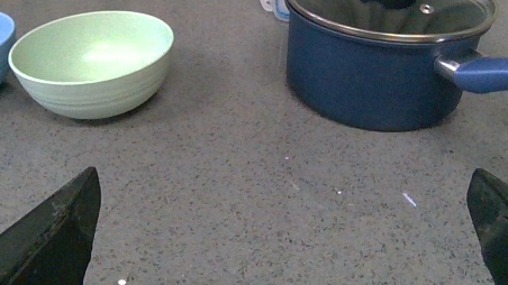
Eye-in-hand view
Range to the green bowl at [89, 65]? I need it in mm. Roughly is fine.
422 mm.

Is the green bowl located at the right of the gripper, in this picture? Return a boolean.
False

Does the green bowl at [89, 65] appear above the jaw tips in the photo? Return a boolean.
True.

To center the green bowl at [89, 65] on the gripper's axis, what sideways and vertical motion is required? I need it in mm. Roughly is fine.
Left: 150 mm; down: 130 mm.

